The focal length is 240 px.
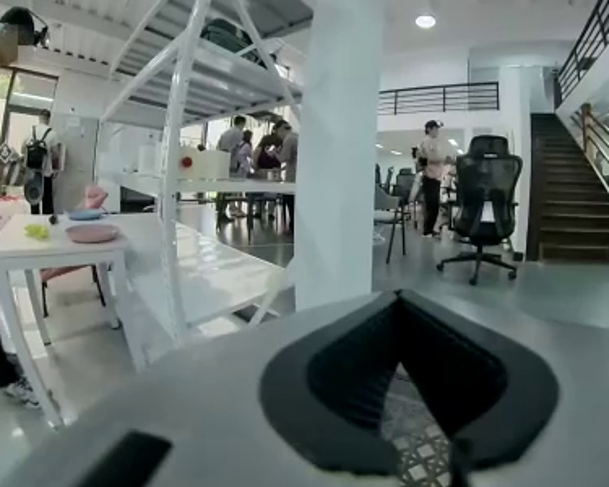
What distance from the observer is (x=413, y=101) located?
203.85 inches

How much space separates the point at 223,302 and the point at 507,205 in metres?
1.892

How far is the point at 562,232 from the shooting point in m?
1.695

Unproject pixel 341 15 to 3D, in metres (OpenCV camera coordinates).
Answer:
(0.074, -0.838, 0.662)

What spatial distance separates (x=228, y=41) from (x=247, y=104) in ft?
1.529

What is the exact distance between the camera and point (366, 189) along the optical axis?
3.033 feet

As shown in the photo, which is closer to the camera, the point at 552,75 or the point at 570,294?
the point at 570,294

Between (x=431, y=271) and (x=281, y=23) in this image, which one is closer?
(x=281, y=23)

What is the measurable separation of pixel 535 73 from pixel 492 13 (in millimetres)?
1898

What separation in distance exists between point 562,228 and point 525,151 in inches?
42.02

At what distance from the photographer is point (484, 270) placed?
1781 mm

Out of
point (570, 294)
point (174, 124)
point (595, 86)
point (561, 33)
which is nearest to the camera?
point (174, 124)

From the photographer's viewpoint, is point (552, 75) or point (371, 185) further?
point (552, 75)

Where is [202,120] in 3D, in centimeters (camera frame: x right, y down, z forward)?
(-79.3, -82.9, 168.1)

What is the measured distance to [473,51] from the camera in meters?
3.673

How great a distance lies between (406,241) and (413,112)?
4282 millimetres

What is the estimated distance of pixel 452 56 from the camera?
4046 mm

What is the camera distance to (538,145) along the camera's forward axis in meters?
1.479

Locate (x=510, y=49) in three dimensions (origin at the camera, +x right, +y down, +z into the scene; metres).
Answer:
(4.572, -4.413, 3.068)

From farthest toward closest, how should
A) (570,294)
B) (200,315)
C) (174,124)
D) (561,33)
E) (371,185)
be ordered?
(561,33), (570,294), (371,185), (200,315), (174,124)

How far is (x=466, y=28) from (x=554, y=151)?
3898 millimetres

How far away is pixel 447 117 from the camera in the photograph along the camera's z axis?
464.2 cm

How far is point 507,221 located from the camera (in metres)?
1.410
